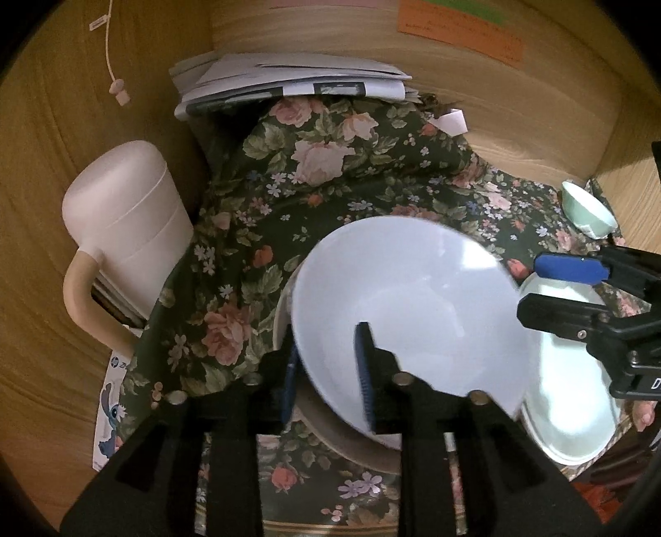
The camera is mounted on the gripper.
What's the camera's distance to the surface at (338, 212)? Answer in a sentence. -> The range from the camera to the surface at (338, 212) is 263 mm.
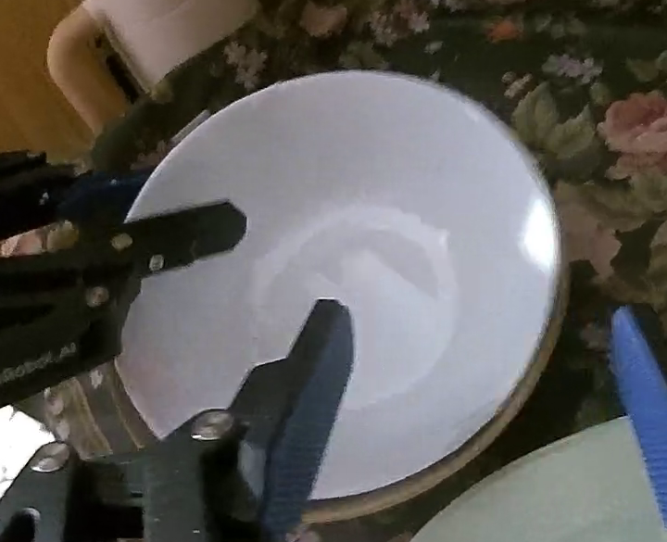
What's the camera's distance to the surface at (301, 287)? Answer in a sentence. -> The range from the camera to the surface at (301, 287) is 216 mm.
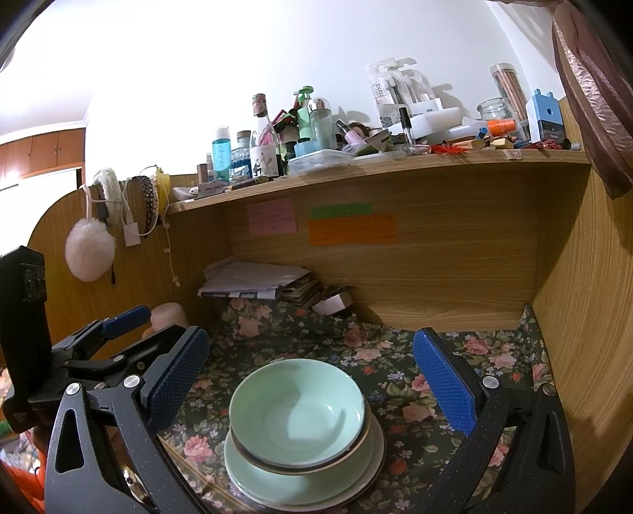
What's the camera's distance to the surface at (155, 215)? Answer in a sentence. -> The range from the camera to the surface at (155, 215) is 432 mm.
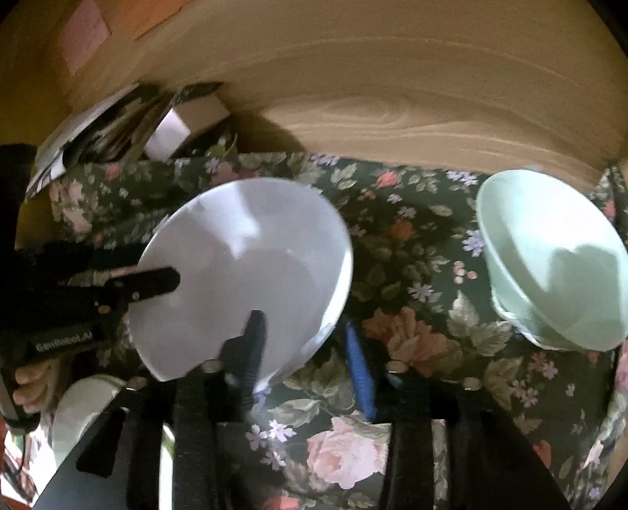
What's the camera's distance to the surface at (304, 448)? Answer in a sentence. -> The range from the camera to the surface at (304, 448) is 112 mm.
